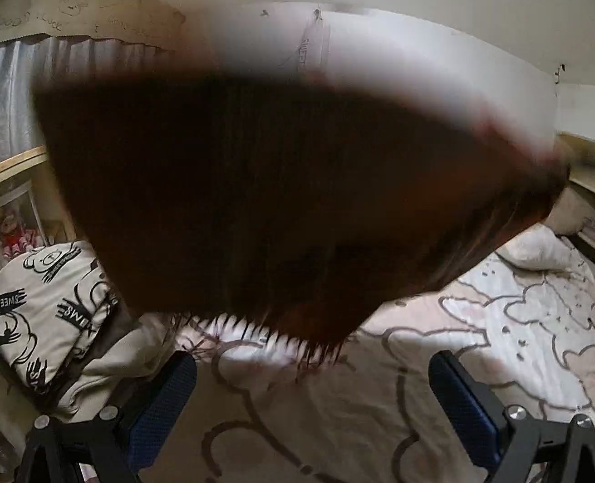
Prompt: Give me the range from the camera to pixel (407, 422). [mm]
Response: 299 millimetres.

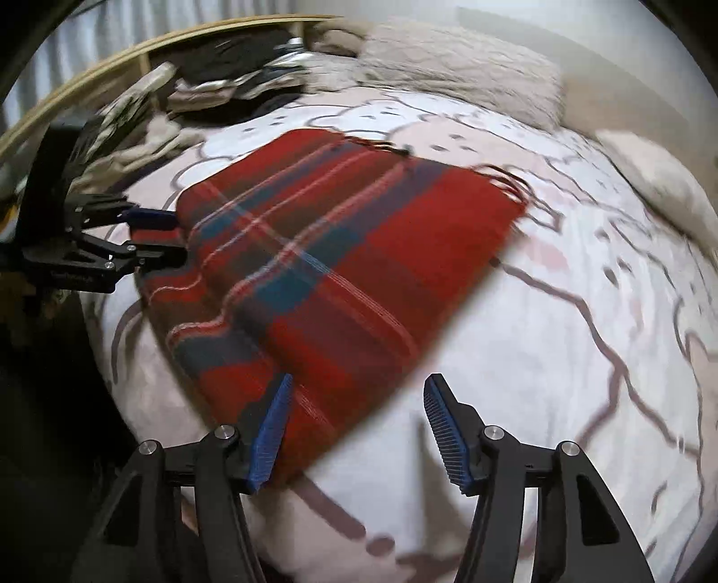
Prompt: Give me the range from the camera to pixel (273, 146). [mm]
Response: 238 millimetres.

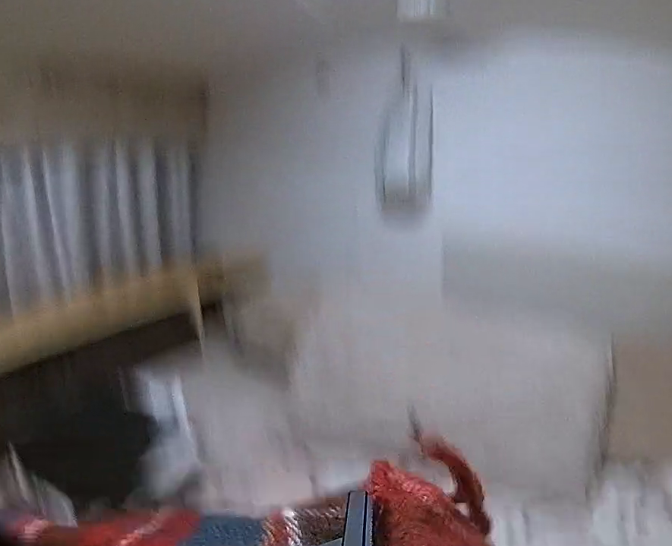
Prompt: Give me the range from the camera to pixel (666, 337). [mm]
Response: 976 millimetres.

